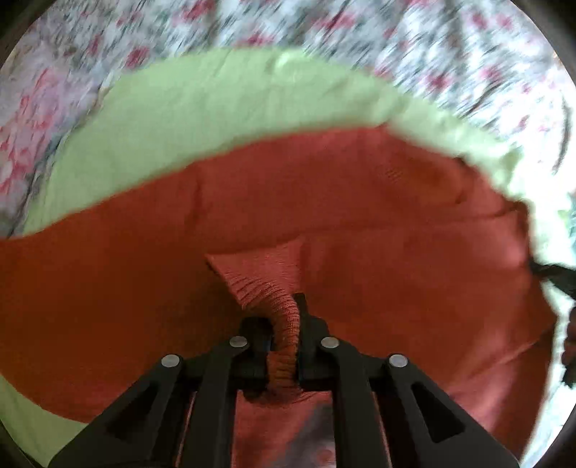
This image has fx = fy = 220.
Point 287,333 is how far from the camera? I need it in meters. Close to 0.079 m.
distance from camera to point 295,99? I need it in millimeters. The depth is 187 mm.
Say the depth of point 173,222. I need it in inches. It's about 5.0 in away.
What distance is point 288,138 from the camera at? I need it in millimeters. Roughly 165 mm from the viewpoint.
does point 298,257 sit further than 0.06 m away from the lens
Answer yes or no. Yes
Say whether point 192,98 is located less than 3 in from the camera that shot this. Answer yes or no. No
